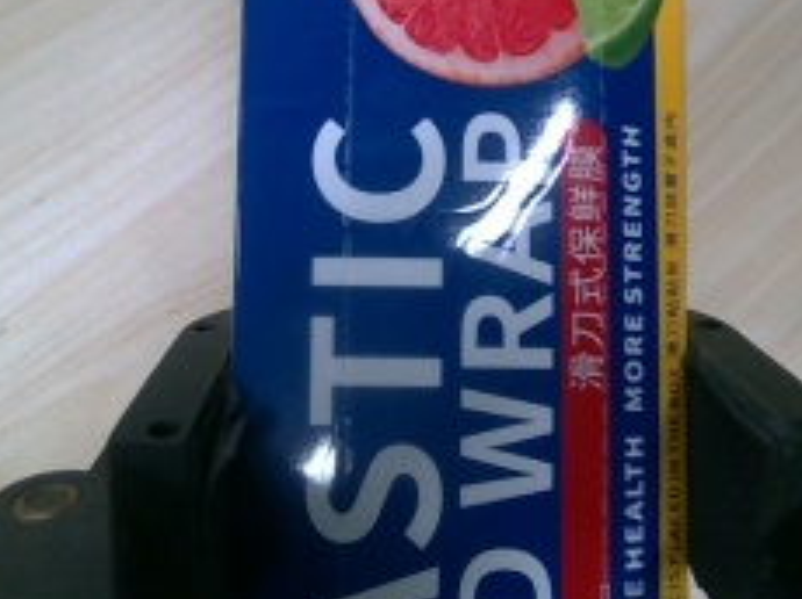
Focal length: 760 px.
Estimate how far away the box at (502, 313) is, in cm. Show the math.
Real size ≈ 5.1 cm
Edges: (235, 313), (681, 313)
Size in pixels = 681 − 235 = 446 px
Distance = focal length × real size ÷ size in pixels = 760 × 5.1 ÷ 446 = 8.7 cm
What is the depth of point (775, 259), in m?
0.25
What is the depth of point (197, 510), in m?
0.07
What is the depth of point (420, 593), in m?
0.08
